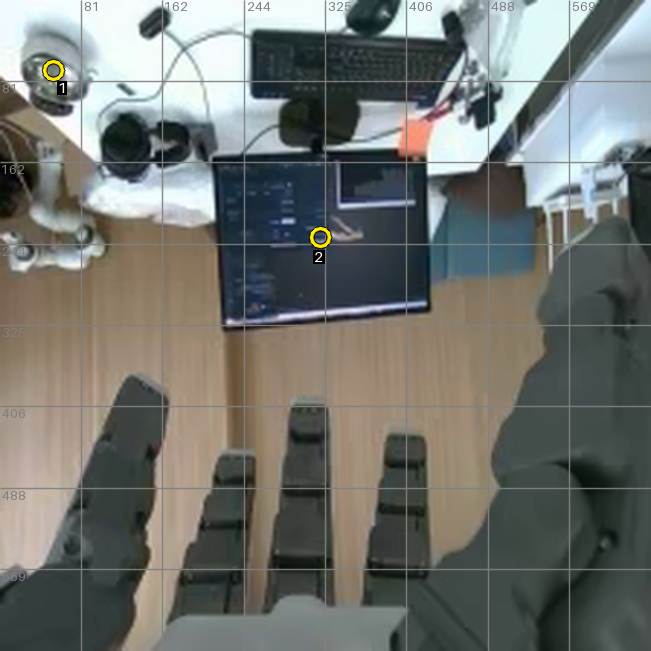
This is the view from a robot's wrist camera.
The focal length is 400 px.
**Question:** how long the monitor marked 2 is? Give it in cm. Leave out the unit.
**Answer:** 52.4

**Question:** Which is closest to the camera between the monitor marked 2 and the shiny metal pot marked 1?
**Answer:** shiny metal pot

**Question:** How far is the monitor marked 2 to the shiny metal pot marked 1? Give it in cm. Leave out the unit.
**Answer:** 59.8

